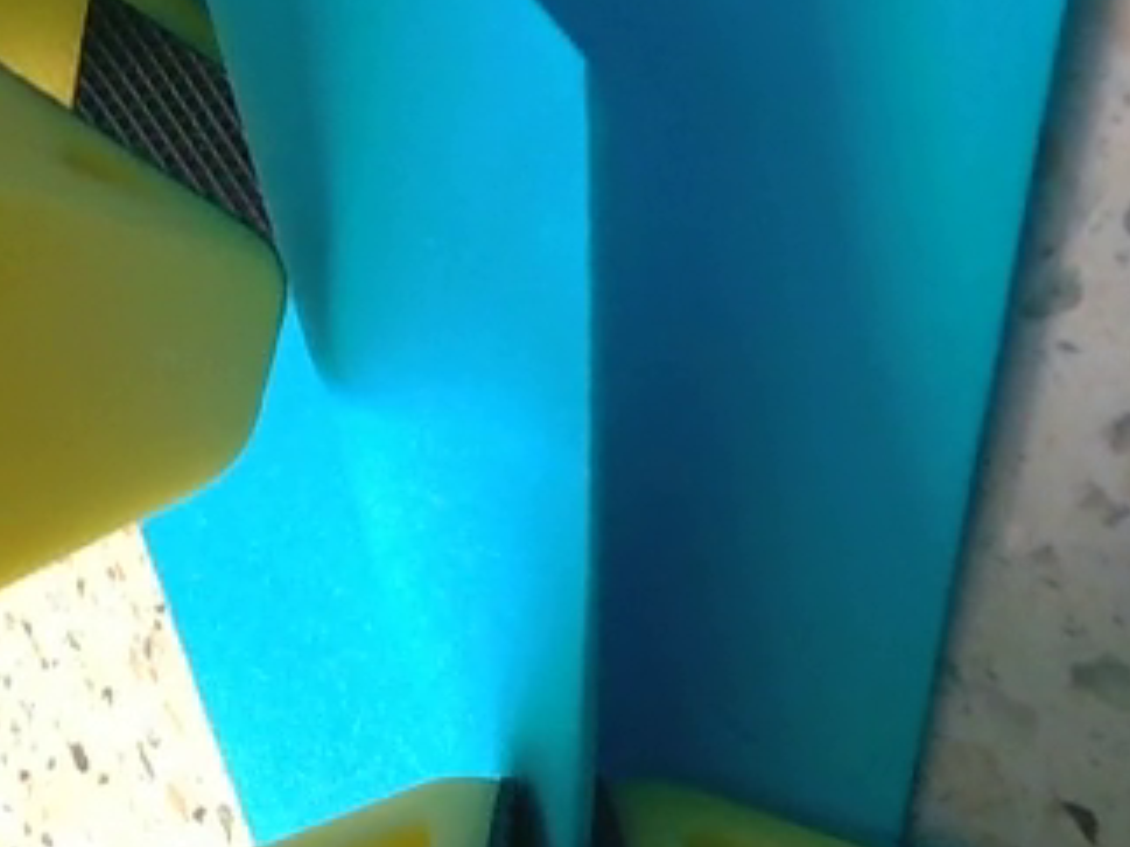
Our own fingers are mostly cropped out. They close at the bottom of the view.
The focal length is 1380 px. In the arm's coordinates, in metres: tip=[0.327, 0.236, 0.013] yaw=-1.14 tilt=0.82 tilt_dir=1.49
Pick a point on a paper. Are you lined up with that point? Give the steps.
Paper: at (809, 8)
Going straight down, the gripper lands at: (553, 845)
Offset right in the image ≈ 0.018 m
Offset up in the image ≈ 0.054 m
Image right, in the arm's axes = (cos(yaw), sin(yaw)) = (cos(-1.14), sin(-1.14)) = (0.418, -0.909)
Image up, in the arm's axes = (-sin(yaw), cos(yaw)) = (0.909, 0.418)
Move = offset right × image right + offset up × image up = 0.018 × (0.418, -0.909) + 0.054 × (0.909, 0.418) = (0.057, 0.006) m
Target = tip + move = (0.327, 0.236) + (0.057, 0.006) = (0.384, 0.242) m
Distance to move = √(0.057² + 0.006²) = 0.057 m
Lined up (within 0.02 m)? 0.057 ≥ 0.02, so no
